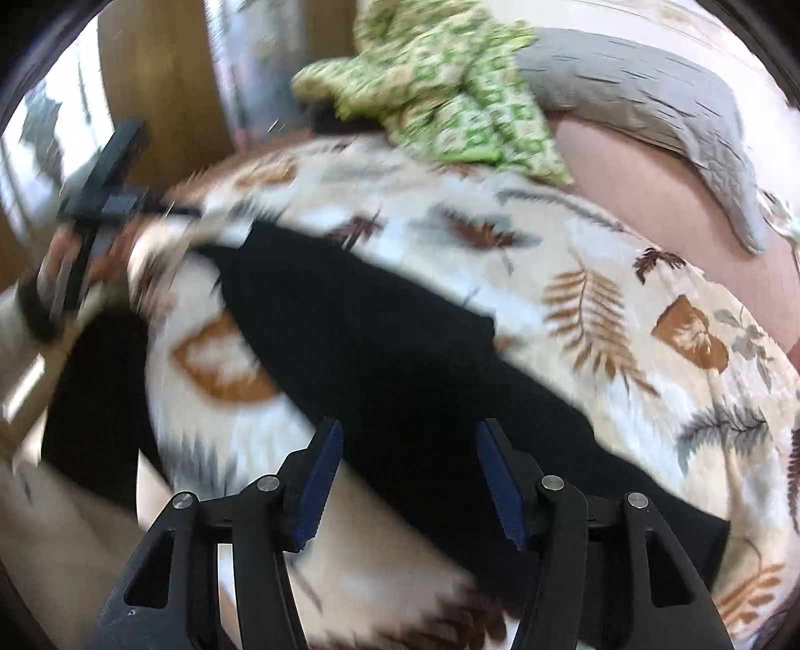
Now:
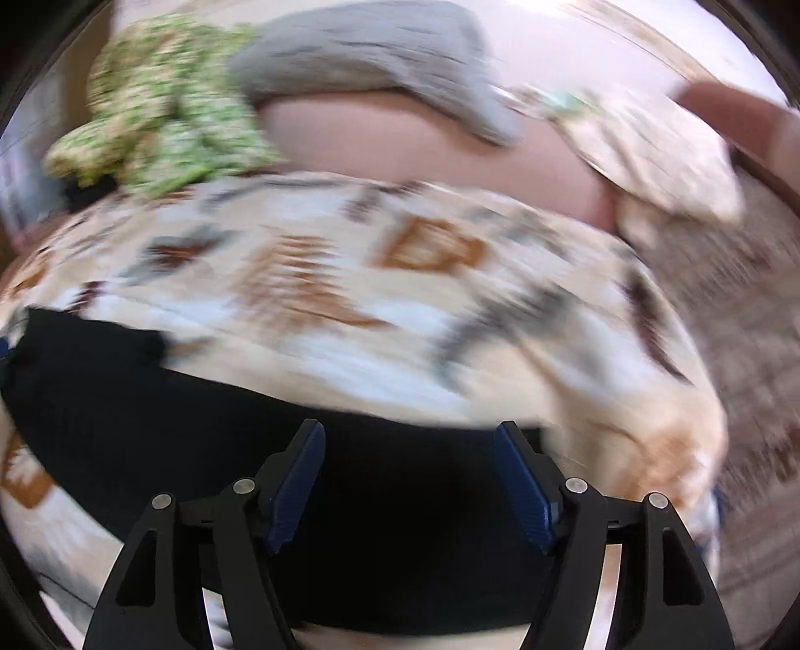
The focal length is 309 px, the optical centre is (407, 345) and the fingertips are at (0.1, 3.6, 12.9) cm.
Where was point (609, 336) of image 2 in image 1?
[776, 470]
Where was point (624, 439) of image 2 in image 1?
[756, 559]
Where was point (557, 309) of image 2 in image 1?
[755, 431]
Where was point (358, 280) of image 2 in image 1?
[640, 341]
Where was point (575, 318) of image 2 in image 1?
[762, 445]
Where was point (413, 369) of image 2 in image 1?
[663, 439]
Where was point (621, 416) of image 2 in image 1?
[761, 539]
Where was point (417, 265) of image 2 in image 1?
[680, 347]
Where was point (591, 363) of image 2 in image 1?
[759, 486]
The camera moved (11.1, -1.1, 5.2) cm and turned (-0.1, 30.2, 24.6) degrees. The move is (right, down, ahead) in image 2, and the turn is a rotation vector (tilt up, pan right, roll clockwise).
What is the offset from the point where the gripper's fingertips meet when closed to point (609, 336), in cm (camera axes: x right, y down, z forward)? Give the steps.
In image 1: (776, 470)
Lens distortion: too large to triangulate
Depth ≈ 21.1 cm
Right of the camera ≈ 16.3 cm
Down from the camera ≈ -0.7 cm
From the fingertips = (right, down, depth) − fingertips = (16.3, -0.7, 21.1) − (0.1, 3.6, 12.9) = (16.2, -4.3, 8.2) cm
Would the fingertips close on that exact spot? no
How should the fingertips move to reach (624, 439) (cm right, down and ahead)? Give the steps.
In image 1: (756, 559)
Lens distortion: too large to triangulate
Depth ≈ 15.6 cm
Right of the camera ≈ 14.0 cm
Down from the camera ≈ 6.1 cm
From the fingertips = (right, down, depth) − fingertips = (14.0, 6.1, 15.6) − (0.1, 3.6, 12.9) = (13.9, 2.5, 2.7) cm
Would the fingertips close on that exact spot? no
